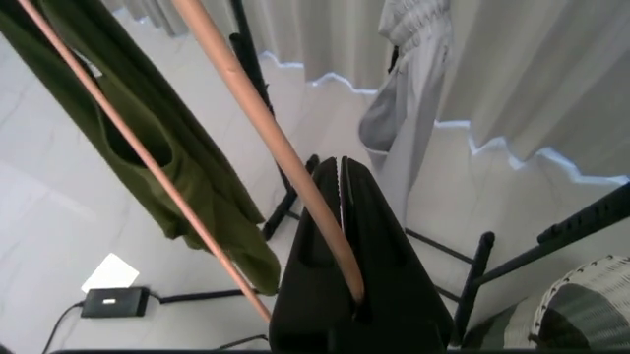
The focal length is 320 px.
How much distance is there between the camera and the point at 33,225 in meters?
1.291

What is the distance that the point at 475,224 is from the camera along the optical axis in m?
1.169

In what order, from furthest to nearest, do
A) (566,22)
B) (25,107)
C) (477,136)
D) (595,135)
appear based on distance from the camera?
(25,107) > (477,136) > (595,135) > (566,22)

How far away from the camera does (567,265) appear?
1.090 m

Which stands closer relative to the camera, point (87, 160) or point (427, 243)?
point (427, 243)

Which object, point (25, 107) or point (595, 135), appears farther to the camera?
point (25, 107)

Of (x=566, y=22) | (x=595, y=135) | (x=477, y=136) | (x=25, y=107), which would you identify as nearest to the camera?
(x=566, y=22)

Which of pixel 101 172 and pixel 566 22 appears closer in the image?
pixel 566 22

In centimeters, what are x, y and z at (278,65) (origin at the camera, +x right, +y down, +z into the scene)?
(-18.6, -58.7, 167.4)

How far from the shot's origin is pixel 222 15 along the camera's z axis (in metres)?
1.510

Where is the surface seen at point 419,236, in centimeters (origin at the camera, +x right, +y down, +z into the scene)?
(39.0, 22.0, 116.1)

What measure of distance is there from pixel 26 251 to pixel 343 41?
1.542m

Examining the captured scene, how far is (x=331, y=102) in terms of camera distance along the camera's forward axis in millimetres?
1523

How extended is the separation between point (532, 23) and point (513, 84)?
0.678ft

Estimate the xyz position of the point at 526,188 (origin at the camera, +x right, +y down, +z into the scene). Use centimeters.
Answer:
(83.2, 4.7, 122.9)

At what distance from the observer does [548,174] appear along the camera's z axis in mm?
1252

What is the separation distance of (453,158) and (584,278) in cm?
68.4

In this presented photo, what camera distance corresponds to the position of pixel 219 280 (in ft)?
3.753

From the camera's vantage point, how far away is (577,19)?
2.604ft

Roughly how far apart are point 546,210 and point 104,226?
5.668ft

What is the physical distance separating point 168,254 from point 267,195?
43.7cm

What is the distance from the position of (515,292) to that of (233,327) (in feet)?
3.126

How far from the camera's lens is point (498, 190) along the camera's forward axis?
123.2 cm
